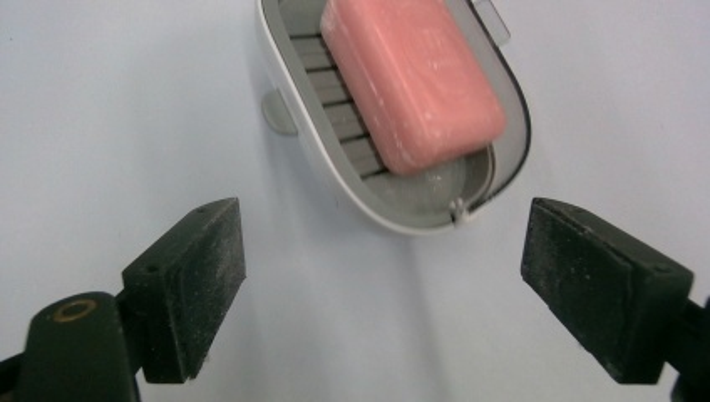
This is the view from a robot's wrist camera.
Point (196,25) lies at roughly 0.206m from the camera.
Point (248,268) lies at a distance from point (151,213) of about 0.058m.
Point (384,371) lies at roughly 0.173m from the camera.
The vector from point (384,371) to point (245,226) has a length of 0.098m.
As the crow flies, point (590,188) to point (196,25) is 0.233m.
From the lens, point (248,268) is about 0.181m away.
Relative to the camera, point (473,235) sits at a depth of 0.184m.
